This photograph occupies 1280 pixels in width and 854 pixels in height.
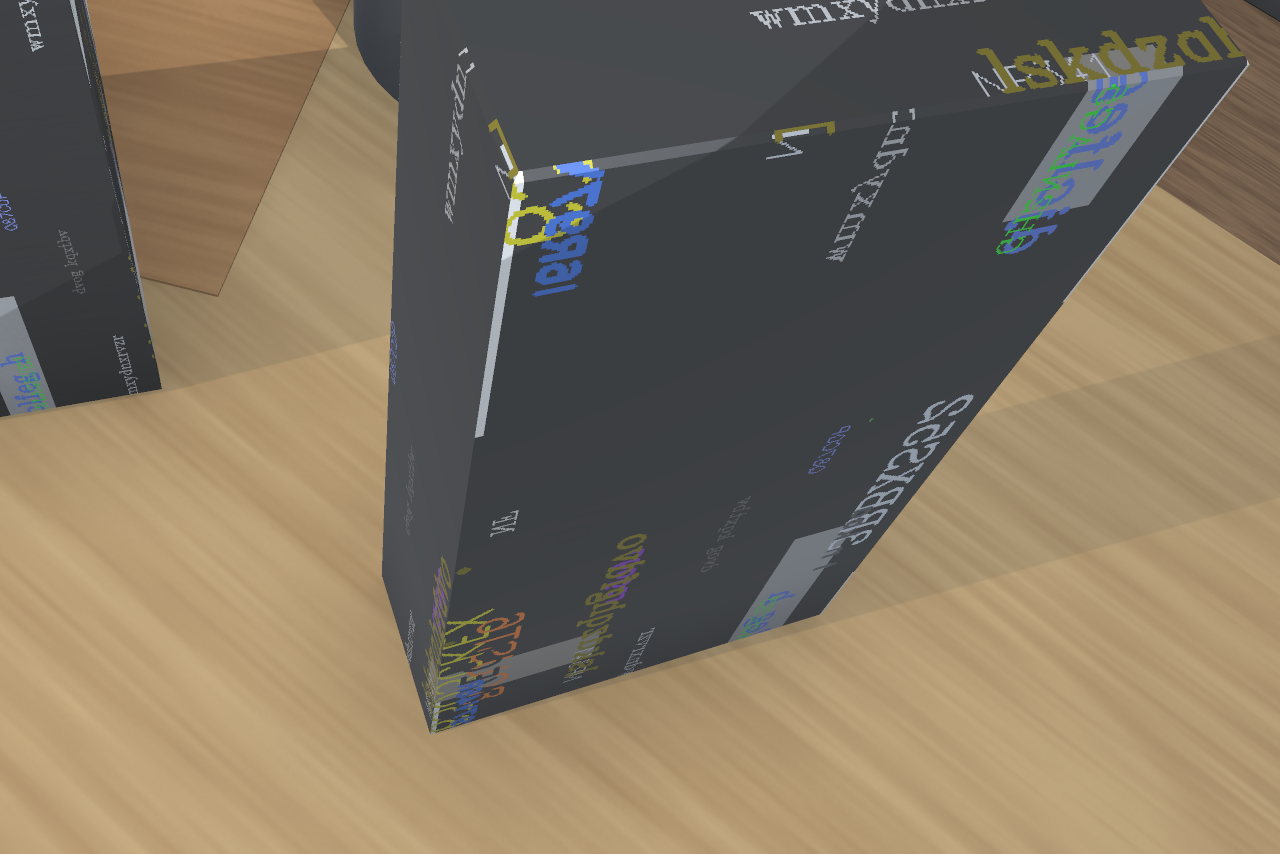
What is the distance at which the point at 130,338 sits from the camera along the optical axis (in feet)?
0.910

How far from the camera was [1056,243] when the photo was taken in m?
0.178

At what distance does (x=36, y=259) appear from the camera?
24.7 cm

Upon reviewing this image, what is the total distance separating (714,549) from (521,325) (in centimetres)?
9.9

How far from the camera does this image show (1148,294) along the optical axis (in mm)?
375

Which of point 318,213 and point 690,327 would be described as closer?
point 690,327

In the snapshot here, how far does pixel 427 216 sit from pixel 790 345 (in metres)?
0.052

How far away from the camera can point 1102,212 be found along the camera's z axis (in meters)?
0.175

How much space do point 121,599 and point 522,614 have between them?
100 millimetres

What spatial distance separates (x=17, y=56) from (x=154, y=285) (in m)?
0.111

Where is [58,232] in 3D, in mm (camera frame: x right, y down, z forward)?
(-111, -37, 243)

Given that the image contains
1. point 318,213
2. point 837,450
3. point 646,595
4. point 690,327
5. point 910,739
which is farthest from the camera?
point 318,213

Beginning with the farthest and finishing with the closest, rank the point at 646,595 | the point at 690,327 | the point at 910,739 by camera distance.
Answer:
the point at 910,739, the point at 646,595, the point at 690,327

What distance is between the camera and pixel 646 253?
0.142m

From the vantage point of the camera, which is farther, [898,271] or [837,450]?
[837,450]

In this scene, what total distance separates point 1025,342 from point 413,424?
0.325ft

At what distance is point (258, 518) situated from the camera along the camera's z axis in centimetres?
28.7

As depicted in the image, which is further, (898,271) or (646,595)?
(646,595)

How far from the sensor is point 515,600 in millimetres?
219

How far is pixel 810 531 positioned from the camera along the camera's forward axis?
24.5 cm

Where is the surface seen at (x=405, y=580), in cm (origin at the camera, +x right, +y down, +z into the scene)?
(-4.6, 3.0, 25.1)

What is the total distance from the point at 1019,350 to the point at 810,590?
0.091 m

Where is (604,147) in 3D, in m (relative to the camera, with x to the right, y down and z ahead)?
(-0.004, -0.028, 0.127)
